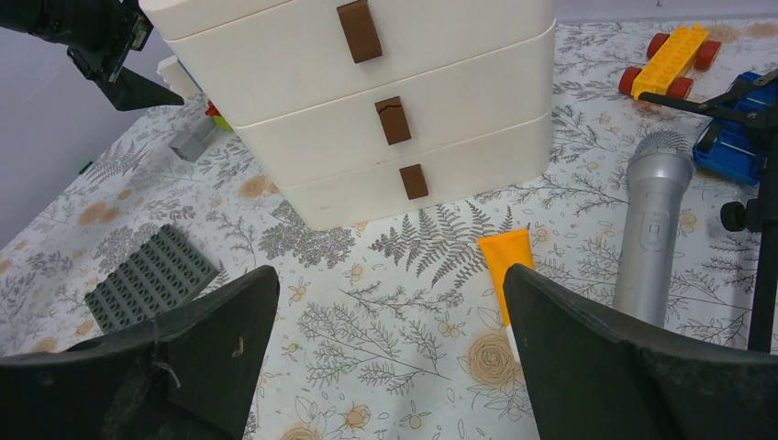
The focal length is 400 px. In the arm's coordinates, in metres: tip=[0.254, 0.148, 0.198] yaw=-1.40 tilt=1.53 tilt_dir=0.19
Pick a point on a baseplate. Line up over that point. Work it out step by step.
Baseplate: pixel (166, 272)
Spot straight below the gripper: (467, 398)
Gap right in the picture ~ -0.325 m
Gap up in the picture ~ 0.155 m
Picture right, in the arm's axes = (cos(yaw), sin(yaw)) = (cos(-1.40), sin(-1.40)) = (0.170, -0.985)
Picture up, in the arm's axes = (-sin(yaw), cos(yaw)) = (0.985, 0.170)
Move = gap right * picture right + gap up * picture up = -0.325 * (0.170, -0.985) + 0.155 * (0.985, 0.170) = (0.097, 0.346) m
Target = tip + move = (0.254, 0.148) + (0.097, 0.346) = (0.351, 0.494) m
Distance to move = sqrt(0.097**2 + 0.346**2) = 0.359 m
Lined up to begin with (within 0.02 m)? 0.359 >= 0.02, so no
